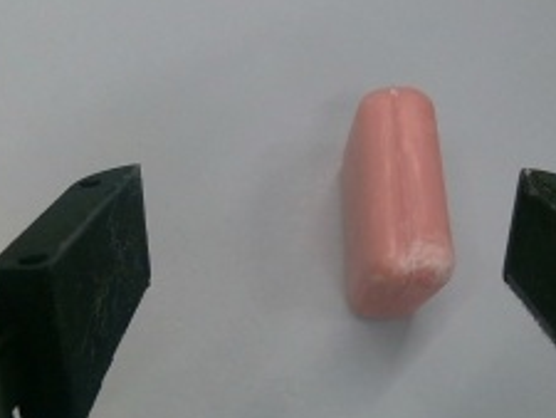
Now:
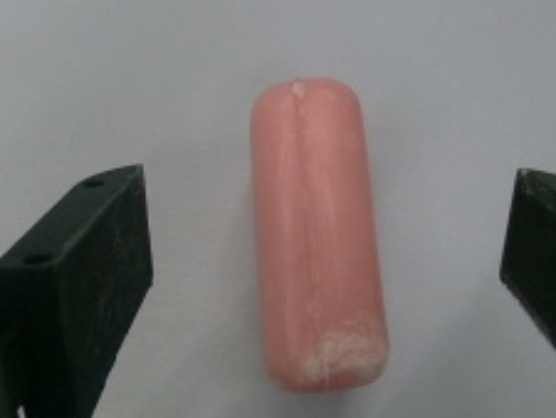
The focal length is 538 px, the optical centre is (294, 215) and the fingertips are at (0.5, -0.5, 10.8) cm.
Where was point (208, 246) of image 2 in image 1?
[303, 218]
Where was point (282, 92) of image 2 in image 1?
[383, 93]
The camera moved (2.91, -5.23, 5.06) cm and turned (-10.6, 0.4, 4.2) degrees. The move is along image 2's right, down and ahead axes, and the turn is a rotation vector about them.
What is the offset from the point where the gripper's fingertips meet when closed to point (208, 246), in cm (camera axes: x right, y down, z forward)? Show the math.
In image 1: (303, 218)
Lens distortion: small
Without the rotation = (303, 218) rotated by (10.6, -0.4, -4.2) degrees = (296, 117)
Parallax in y = 117 - 246 = -129 px
Pixels from centre = 117 - 215 = -98 px
Depth = (focal length * move down - pixels from centre * move ahead) / parallax = (538 * (-5.23) - (-98) * 5.06) / (-129) = (-2813.74 - (-495.88)) / (-129) = -2317.86 / (-129) = 18.0 cm
Right of the camera = (x - centre x) * depth / focal length = (208 - 294) * 18.0 / 538 = -2.9 cm
Down from the camera = (y - centre y) * depth / focal length = (246 - 215) * 18.0 / 538 = 1.0 cm
Offset = (right, down, depth) - fingertips = (-2.9, 1.0, 18.0) - (0.5, -0.5, 10.8) = (-3.4, 1.5, 7.2) cm
If I closed now, would that point be between the fingertips? no
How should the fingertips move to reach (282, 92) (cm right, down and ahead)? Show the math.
In image 1: (383, 93)
Lens distortion: small
Without the rotation = (383, 93) rotated by (10.6, -0.4, -4.2) degrees = (371, -24)
Parallax in y = -24 - 92 = -116 px
Pixels from centre = -24 - 215 = -239 px
Depth = (focal length * move down - pixels from centre * move ahead) / parallax = (538 * (-5.23) - (-239) * 5.06) / (-116) = (-2813.74 - (-1209.34)) / (-116) = -1604.4 / (-116) = 13.8 cm
Right of the camera = (x - centre x) * depth / focal length = (282 - 294) * 13.8 / 538 = -0.3 cm
Down from the camera = (y - centre y) * depth / focal length = (92 - 215) * 13.8 / 538 = -3.2 cm
Offset = (right, down, depth) - fingertips = (-0.3, -3.2, 13.8) - (0.5, -0.5, 10.8) = (-0.8, -2.7, 3.0) cm
If I closed now, would that point be between the fingertips? no
